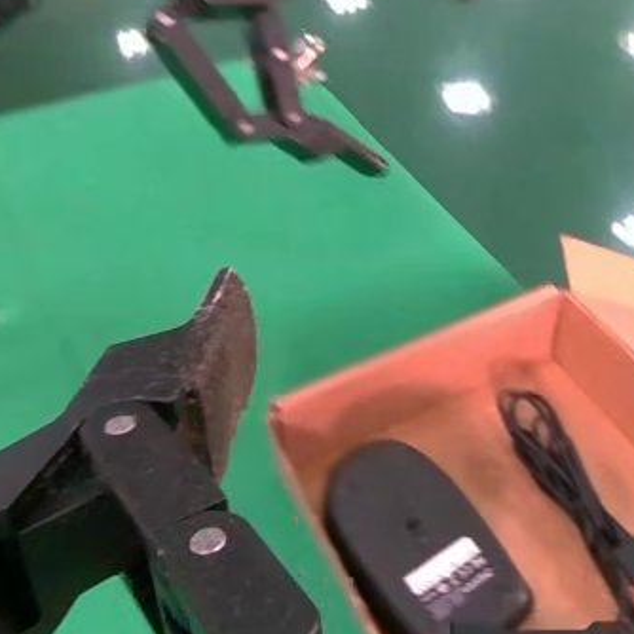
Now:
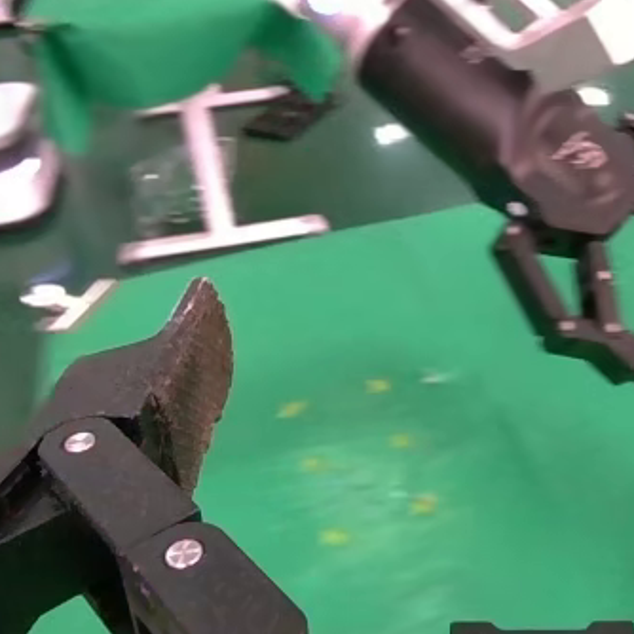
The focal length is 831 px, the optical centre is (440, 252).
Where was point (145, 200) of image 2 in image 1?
out of view
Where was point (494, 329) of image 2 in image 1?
[85, 249]
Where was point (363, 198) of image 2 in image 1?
hidden
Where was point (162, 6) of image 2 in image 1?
out of view
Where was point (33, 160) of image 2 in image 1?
out of view
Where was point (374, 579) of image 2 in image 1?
out of view
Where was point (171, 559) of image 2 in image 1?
on the gripper
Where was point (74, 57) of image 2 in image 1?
out of view
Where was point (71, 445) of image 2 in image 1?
on the gripper
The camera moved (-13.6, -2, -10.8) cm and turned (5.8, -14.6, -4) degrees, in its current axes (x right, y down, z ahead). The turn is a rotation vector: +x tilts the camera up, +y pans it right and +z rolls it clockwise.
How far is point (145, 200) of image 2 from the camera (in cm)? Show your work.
Same point in image 1: out of view, so can't triangulate
Estimated depth: about 227.2 cm
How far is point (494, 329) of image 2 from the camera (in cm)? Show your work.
Same point in image 1: (85, 249)
Lens distortion: small
Without the rotation = (85, 249) rotated by (-5.8, 14.6, 4) degrees = (313, 315)
Disparity in x = 313 - 494 = -181 px
Pixels from centre = 313 - 440 = -127 px
Depth = (focal length * move right - pixels from centre * move ahead) / disparity = (831 * (-13.6) - (-127) * (-10.8)) / (-181) = (-11301.6 - 1371.6) / (-181) = -12673.2 / (-181) = 70.0 cm
